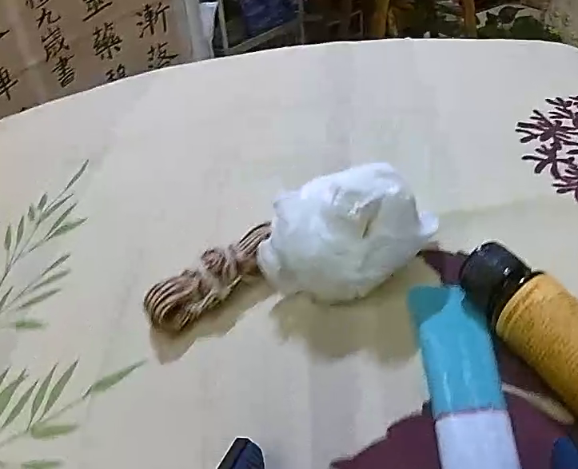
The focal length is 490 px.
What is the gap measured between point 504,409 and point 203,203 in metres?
0.145

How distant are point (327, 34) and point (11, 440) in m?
1.411

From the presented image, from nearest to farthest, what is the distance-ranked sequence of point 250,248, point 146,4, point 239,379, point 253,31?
1. point 239,379
2. point 250,248
3. point 146,4
4. point 253,31

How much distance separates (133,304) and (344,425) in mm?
90

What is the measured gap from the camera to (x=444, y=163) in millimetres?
200

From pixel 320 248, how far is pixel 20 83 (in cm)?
84.4

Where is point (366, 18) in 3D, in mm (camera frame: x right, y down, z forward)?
(153, -510, 1065)

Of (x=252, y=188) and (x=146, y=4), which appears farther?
(x=146, y=4)

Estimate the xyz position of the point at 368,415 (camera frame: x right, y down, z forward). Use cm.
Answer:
(2.0, 4.8, 12.4)

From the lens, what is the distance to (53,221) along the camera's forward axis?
224 mm

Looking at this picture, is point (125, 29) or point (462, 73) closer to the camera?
point (462, 73)

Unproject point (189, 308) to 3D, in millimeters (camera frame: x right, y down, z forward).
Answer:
(-32, 22, 155)

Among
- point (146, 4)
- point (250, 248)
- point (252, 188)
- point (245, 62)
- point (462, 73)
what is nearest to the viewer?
point (250, 248)

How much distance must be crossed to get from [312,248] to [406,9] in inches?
46.64

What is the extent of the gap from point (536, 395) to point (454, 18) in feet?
4.080

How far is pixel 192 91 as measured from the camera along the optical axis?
0.969 feet

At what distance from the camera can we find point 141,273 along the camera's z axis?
18.3cm

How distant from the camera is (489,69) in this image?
0.265 metres

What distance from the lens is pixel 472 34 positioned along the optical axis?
1101mm

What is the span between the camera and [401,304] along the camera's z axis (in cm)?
15.0

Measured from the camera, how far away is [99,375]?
0.152 m

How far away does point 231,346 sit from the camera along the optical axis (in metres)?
0.150
